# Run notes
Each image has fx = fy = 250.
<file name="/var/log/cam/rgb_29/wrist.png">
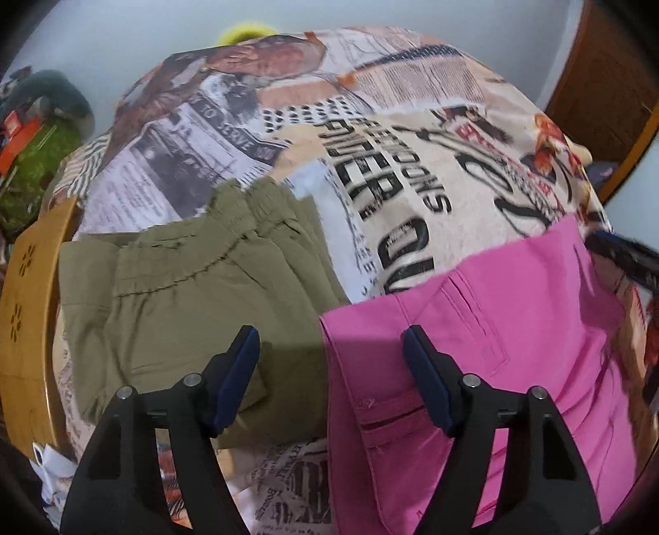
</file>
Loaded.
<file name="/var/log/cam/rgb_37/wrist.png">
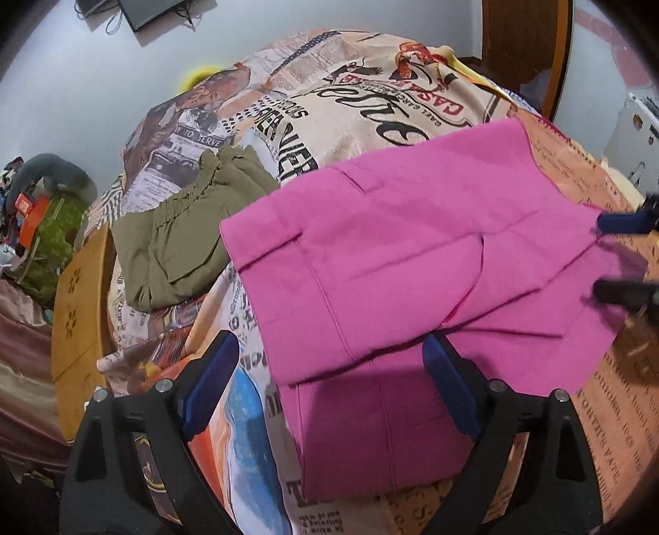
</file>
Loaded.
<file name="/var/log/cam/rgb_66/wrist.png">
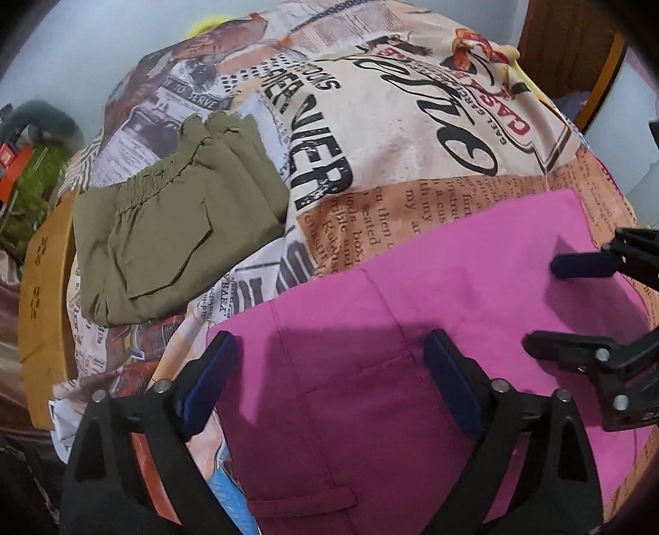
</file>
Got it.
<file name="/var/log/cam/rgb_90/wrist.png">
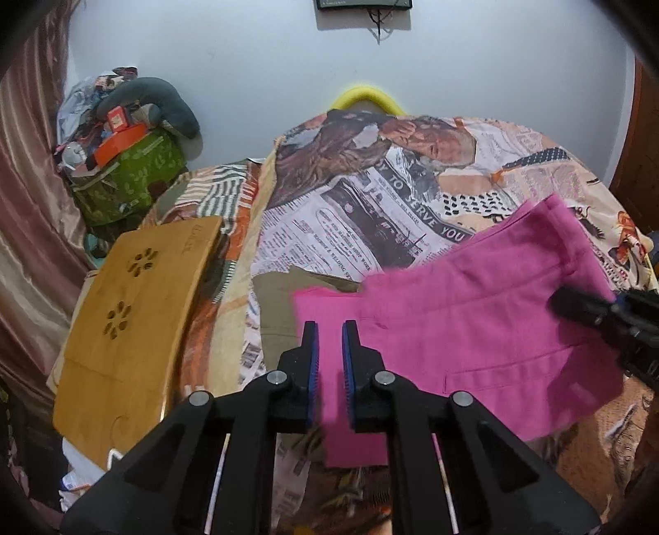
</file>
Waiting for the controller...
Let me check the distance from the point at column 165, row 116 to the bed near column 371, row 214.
117.1 centimetres
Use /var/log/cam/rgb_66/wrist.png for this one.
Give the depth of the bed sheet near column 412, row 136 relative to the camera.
16.2 centimetres
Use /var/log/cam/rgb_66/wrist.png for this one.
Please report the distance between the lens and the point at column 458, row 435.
7.6 centimetres
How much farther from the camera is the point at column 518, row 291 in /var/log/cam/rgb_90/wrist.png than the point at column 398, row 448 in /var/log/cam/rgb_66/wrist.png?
6.2 centimetres
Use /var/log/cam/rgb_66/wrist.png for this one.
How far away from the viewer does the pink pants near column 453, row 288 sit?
12.0 centimetres
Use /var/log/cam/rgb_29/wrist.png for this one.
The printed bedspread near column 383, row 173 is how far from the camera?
17.8 centimetres
